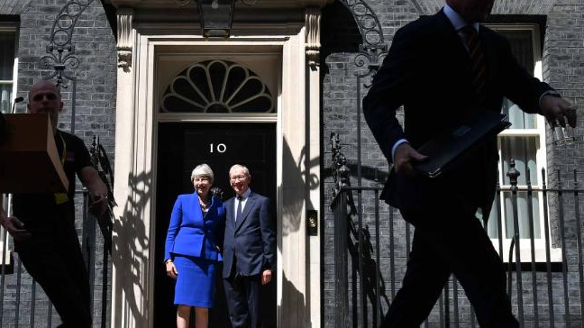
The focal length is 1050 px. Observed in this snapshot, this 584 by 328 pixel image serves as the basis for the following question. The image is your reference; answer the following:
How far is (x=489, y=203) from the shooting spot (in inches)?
161

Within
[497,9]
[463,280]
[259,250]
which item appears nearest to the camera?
[463,280]

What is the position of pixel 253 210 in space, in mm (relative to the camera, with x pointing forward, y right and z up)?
(9005, -329, -398)

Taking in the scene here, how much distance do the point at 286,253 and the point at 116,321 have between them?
5.41 feet

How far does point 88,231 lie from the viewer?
29.0 feet

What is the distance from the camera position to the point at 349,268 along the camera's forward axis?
952cm

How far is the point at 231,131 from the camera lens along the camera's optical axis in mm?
10295

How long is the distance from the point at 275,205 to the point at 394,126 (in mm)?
6040

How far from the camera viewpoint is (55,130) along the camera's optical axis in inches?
205

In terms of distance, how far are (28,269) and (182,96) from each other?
5.40 meters

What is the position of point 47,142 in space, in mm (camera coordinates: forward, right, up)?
(4405, -1034, 90)

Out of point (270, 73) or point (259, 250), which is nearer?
point (259, 250)

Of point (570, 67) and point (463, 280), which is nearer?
point (463, 280)

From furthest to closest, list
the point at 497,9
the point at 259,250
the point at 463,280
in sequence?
1. the point at 497,9
2. the point at 259,250
3. the point at 463,280

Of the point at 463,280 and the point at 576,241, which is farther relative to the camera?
the point at 576,241

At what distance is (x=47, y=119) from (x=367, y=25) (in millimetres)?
6146

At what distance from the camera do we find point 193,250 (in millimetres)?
8926

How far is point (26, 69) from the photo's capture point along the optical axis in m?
10.1

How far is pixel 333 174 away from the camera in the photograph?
9.81 m

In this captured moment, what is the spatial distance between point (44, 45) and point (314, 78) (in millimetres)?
2625

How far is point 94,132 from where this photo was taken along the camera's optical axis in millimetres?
9901

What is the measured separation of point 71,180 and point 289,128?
14.9 ft

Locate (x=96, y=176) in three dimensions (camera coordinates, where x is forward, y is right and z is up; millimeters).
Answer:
(5358, -1001, -62)
